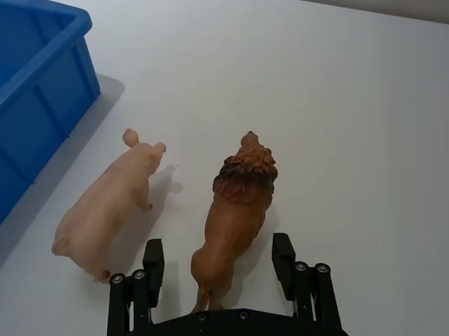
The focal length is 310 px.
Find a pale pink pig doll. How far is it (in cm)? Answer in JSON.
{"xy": [88, 226], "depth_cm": 15.6}
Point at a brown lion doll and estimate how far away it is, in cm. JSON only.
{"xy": [244, 187], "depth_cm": 16.8}
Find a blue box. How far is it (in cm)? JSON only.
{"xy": [29, 82], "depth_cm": 19.0}
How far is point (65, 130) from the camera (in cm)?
24.2
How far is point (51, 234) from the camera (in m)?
0.201
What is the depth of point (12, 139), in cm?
19.2
